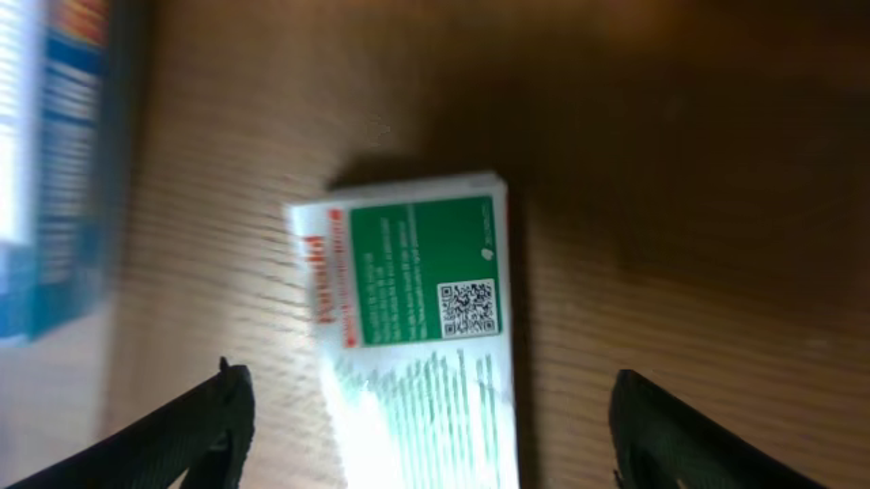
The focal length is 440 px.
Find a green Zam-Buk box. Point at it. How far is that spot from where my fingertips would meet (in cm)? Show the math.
Where the fingertips would meet: at (430, 404), depth: about 9.5 cm
Green Zam-Buk box: at (403, 242), depth: about 10.2 cm
Forward = object depth - fingertip depth = 10.2 - 9.5 = 0.7 cm
Right of the fingertips: about -0.6 cm
Down from the fingertips: about -3.5 cm
Total distance = sqrt(forward^2 + right^2 + down^2) = sqrt(0.7^2 + (-0.6)^2 + (-3.5)^2) = 3.6 cm
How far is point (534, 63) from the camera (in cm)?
11.4
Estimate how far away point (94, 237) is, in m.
0.128
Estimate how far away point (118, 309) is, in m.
0.143
